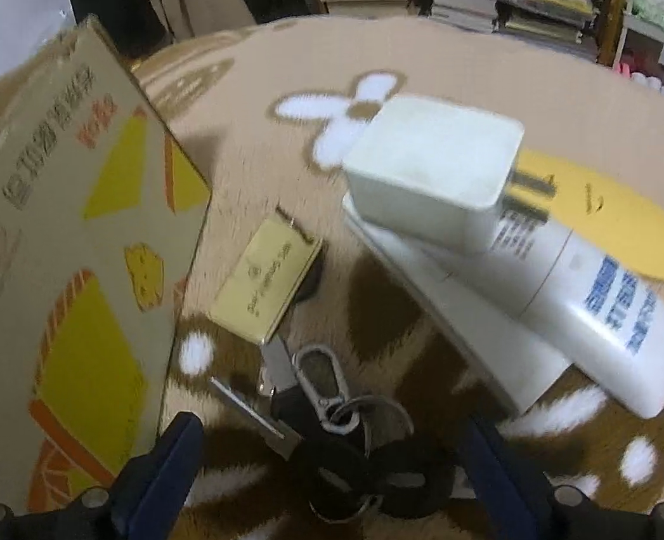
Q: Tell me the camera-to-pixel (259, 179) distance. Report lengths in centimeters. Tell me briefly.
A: 19.3 cm.
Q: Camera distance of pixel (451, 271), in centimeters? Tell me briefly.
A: 13.2 cm or so.
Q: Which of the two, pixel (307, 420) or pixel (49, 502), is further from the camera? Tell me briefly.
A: Looks like pixel (307, 420).
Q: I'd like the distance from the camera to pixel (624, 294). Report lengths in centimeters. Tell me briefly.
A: Maybe 10.4 cm.
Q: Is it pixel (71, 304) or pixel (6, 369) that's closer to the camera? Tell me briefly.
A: Pixel (6, 369).
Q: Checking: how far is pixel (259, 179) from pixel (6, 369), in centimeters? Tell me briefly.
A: Best guess: 14.7 cm.
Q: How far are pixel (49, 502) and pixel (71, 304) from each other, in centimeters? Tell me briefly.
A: They're about 6.2 cm apart.
